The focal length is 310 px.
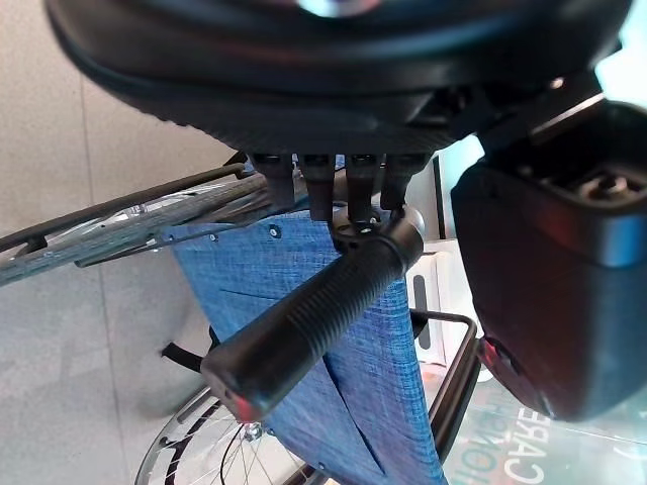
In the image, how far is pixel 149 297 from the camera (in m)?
0.77

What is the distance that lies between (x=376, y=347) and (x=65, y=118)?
2.635ft

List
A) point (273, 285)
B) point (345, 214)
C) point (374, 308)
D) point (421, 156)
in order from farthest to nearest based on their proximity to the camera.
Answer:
point (273, 285), point (374, 308), point (345, 214), point (421, 156)

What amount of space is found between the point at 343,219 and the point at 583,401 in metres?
0.11

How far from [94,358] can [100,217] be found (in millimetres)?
474

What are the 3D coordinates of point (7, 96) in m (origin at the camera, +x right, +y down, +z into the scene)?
(-0.631, -0.300, 0.567)

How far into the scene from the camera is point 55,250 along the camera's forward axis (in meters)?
0.34

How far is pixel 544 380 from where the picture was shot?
7.5cm

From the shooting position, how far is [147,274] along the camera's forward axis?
77.4 cm

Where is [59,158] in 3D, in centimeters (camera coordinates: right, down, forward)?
(-58.1, -20.0, 63.4)

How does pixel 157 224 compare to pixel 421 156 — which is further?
pixel 157 224

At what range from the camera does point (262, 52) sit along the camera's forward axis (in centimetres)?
4.5

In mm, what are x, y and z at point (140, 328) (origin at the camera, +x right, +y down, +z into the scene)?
(-489, 184, 755)

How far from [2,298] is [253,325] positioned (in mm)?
761

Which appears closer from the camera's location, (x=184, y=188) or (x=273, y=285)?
(x=273, y=285)

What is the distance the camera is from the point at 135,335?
74.8 centimetres

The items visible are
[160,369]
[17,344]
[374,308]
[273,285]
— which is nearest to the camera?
[374,308]

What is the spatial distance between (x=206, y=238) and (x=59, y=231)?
0.547 ft

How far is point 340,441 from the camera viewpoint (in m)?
0.39

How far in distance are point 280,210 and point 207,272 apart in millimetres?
187

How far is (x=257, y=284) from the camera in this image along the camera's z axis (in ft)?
1.20

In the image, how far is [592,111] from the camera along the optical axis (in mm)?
51

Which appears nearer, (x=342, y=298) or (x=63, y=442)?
(x=342, y=298)
